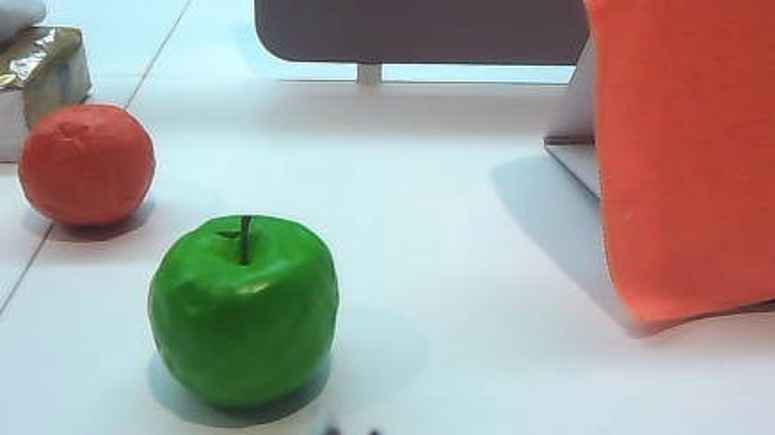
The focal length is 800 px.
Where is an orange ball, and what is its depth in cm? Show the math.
Pixel: (86, 166)
Endpoints: (86, 105), (86, 224)
Size in pixels = 224 − 105 = 119 px
Real size ≈ 6.7 cm
Distance from the camera = focal length × real size / size in pixels = 800 × 6.7 / 119 = 45.0 cm
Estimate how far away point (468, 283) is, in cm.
45.0
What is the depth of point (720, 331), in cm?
42.3
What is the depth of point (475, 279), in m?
0.455
